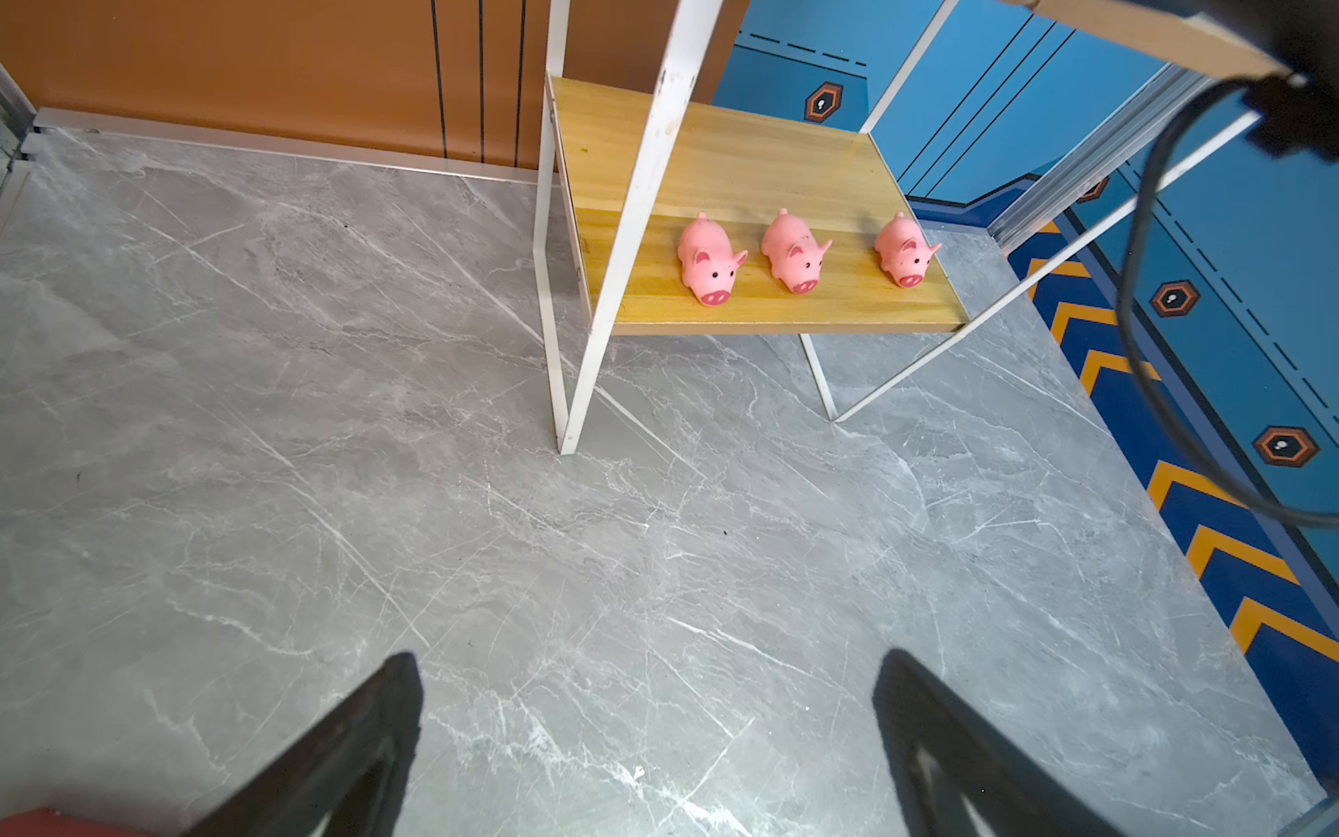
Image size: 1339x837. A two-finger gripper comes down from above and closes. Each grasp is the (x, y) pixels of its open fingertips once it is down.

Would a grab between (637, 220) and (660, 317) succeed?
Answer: No

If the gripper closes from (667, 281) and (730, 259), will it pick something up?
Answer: Yes

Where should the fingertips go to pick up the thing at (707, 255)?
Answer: [[644, 243], [759, 289]]

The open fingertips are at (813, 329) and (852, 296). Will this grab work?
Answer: No

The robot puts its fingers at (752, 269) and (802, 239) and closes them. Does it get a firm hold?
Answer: Yes

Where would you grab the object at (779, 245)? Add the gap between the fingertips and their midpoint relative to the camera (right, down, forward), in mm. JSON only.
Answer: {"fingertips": [[737, 224], [835, 288]], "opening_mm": 76, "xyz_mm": [89, -95, 309]}

